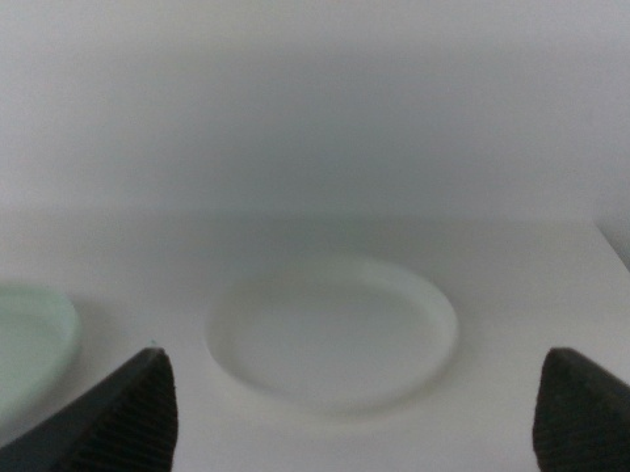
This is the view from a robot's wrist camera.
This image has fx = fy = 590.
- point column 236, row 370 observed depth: 40.8 cm
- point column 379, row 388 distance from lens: 38.9 cm
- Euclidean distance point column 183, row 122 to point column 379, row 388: 37.3 cm
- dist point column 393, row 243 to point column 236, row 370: 24.3 cm
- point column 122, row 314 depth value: 48.3 cm
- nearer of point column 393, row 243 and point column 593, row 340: point column 593, row 340
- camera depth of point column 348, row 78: 59.6 cm
